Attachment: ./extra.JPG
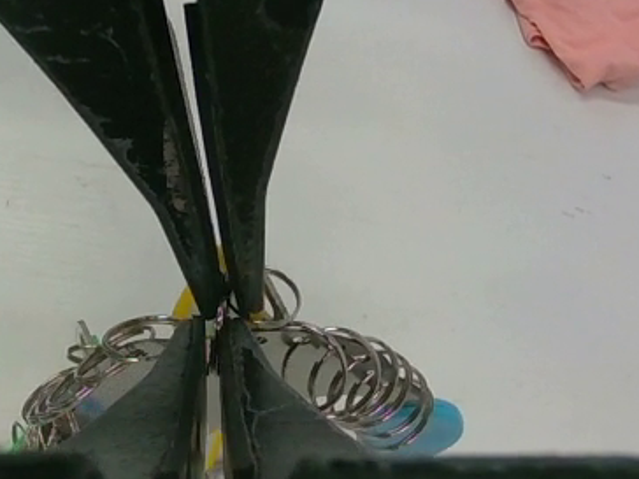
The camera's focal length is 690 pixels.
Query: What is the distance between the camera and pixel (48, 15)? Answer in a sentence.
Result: The range from the camera to pixel (48, 15) is 7.5 cm.
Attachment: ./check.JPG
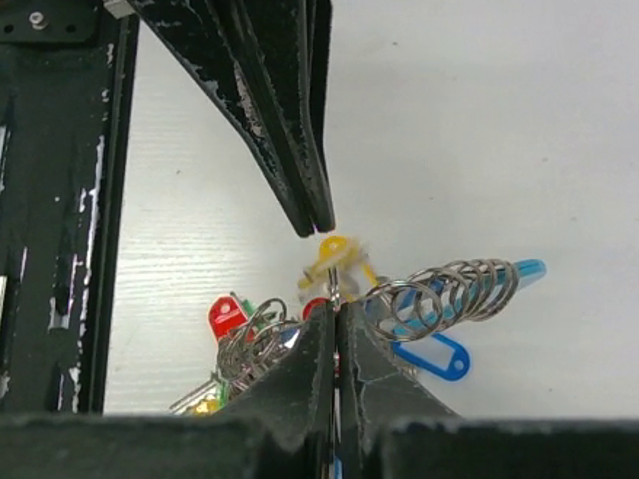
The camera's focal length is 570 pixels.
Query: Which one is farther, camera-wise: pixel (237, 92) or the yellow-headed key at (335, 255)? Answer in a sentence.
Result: Of the two, pixel (237, 92) and the yellow-headed key at (335, 255), the farther is the yellow-headed key at (335, 255).
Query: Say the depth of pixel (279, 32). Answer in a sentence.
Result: The depth of pixel (279, 32) is 13.3 cm.
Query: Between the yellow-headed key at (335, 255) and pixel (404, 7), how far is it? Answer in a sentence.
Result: distance from pixel (404, 7) to the yellow-headed key at (335, 255) is roughly 18.7 cm
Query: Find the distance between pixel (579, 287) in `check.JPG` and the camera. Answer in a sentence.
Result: The range from the camera to pixel (579, 287) in `check.JPG` is 33.4 cm.
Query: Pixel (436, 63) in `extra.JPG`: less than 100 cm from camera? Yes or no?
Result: Yes.
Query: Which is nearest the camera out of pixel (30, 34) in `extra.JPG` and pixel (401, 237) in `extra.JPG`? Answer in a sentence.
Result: Of pixel (401, 237) in `extra.JPG` and pixel (30, 34) in `extra.JPG`, the one nearer the lens is pixel (30, 34) in `extra.JPG`.
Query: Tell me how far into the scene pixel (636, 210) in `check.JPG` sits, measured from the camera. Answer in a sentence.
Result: The camera sees pixel (636, 210) in `check.JPG` at a depth of 35.0 cm.
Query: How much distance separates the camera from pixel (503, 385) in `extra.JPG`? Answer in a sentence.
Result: Pixel (503, 385) in `extra.JPG` sits 41.8 cm from the camera.
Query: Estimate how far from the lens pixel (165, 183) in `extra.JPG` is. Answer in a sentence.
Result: Pixel (165, 183) in `extra.JPG` lies at roughly 10.7 cm from the camera.
